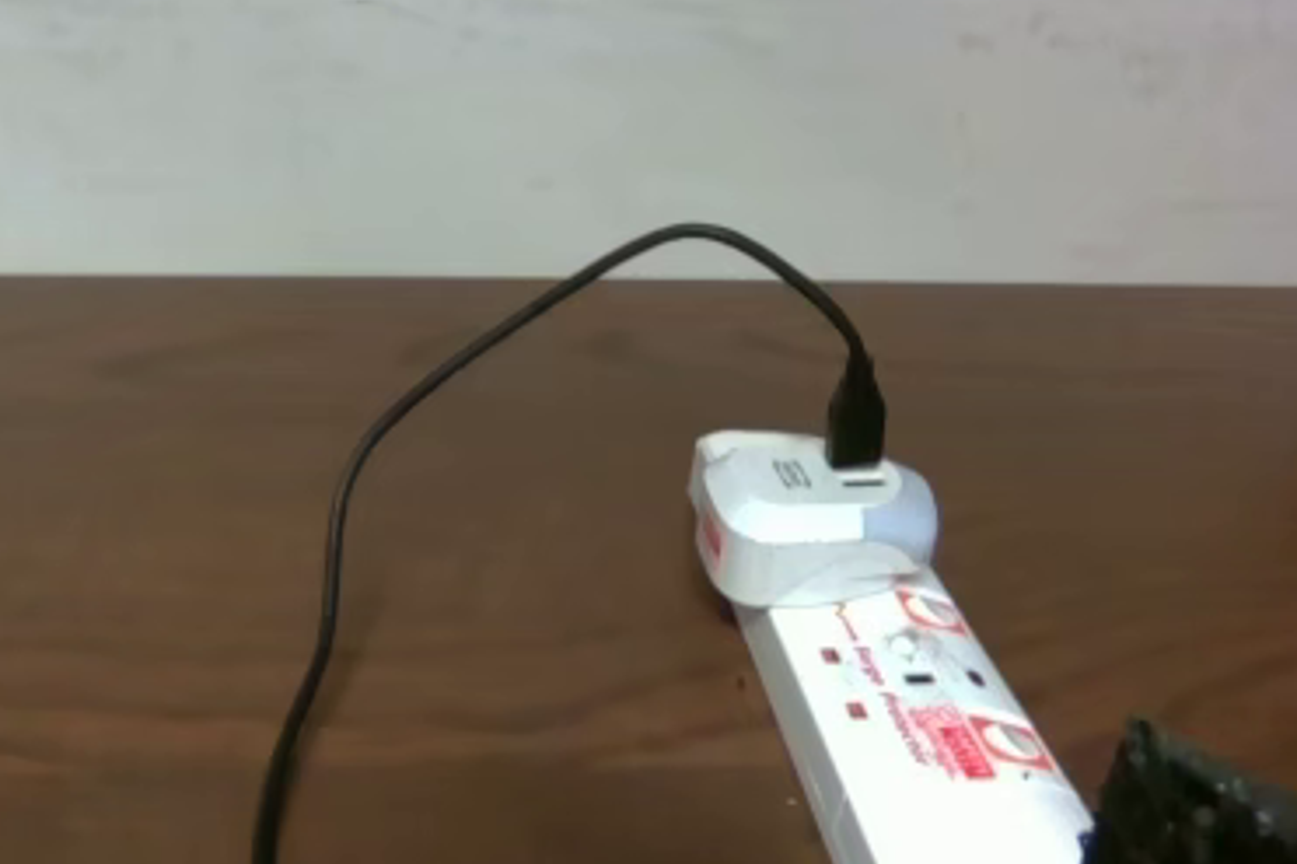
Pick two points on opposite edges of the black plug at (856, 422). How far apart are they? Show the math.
True span ≈ 3.4 cm
Edge pixels: (856, 355), (856, 466)
Apparent span = 466 - 355 = 111 px
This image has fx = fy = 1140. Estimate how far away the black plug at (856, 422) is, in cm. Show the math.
Depth = focal length · true span / apparent span = 1140 · 3.4 / 111 = 34.9 cm
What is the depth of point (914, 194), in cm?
60.5
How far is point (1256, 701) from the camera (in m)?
0.35
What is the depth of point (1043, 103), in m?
0.58
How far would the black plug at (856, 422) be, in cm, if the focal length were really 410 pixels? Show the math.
Depth = focal length · true span / apparent span = 410 · 3.4 / 111 = 12.6 cm
